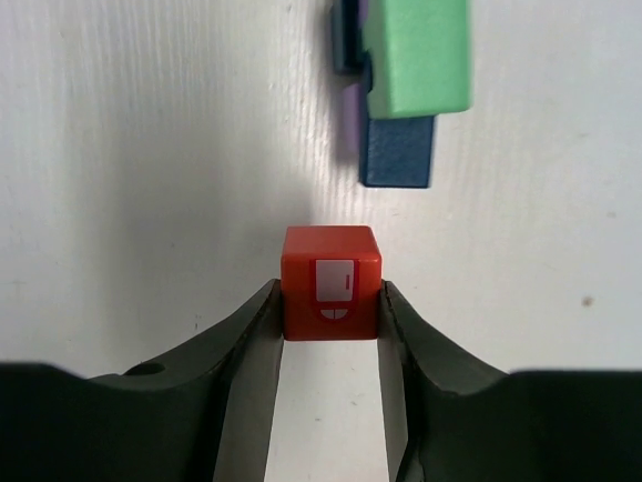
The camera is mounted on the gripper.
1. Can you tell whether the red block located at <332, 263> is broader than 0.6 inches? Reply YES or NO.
YES
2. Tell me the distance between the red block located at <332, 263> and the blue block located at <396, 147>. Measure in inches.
Just about 2.8 inches.
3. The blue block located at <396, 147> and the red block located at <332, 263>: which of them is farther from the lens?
Farther: the blue block
